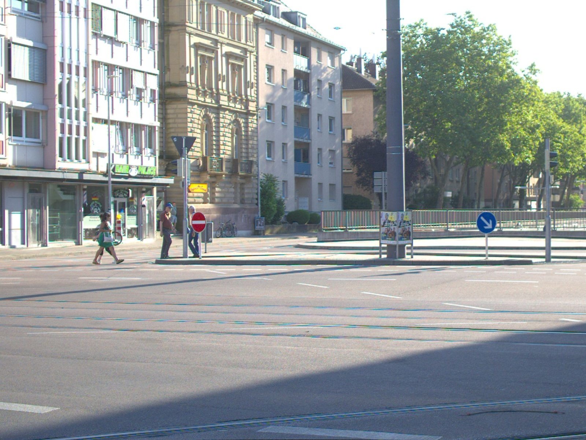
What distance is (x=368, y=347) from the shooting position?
46.0 feet

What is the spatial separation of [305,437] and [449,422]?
3.81ft

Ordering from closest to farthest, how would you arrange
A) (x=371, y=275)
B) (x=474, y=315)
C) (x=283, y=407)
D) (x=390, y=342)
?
(x=283, y=407) → (x=390, y=342) → (x=474, y=315) → (x=371, y=275)

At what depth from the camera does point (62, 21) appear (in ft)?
201

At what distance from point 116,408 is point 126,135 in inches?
2308

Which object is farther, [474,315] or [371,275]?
[371,275]

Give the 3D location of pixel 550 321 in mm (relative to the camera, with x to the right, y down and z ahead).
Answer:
(3586, 1403, 17466)

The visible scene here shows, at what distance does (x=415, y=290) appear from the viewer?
920 inches

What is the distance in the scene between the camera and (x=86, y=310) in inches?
765

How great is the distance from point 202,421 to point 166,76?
210 ft

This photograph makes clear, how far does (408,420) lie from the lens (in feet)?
29.9

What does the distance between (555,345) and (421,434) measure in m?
6.07

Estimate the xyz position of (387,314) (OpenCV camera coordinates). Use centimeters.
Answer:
(140, 140, 1867)

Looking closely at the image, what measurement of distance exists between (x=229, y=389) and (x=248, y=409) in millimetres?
1034

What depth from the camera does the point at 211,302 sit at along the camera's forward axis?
21252mm

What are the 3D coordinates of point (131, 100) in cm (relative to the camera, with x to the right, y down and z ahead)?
(-881, -645, 6832)

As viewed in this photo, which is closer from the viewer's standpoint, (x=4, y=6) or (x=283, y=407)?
(x=283, y=407)

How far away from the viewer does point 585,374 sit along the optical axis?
1158 centimetres

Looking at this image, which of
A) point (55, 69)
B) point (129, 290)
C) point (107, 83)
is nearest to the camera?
point (129, 290)

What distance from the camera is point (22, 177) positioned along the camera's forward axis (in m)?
57.3

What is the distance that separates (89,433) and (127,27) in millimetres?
60502

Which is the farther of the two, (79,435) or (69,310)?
(69,310)

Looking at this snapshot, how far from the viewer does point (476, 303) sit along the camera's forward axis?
67.1 feet
